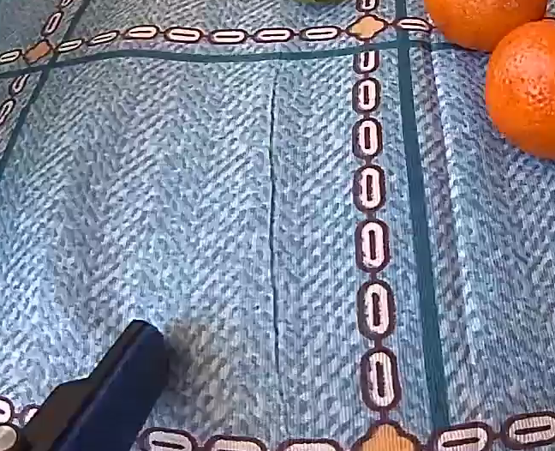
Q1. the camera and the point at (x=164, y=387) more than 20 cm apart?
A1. no

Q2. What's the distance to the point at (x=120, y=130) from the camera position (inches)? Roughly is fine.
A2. That's 6 in.

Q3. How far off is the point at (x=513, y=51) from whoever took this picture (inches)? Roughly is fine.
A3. That's 5 in.

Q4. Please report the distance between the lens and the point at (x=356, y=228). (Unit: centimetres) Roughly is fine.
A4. Around 13 cm.

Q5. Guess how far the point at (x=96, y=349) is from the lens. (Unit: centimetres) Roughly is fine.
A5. Somewhere near 12 cm.

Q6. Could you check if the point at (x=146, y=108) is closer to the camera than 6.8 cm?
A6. no

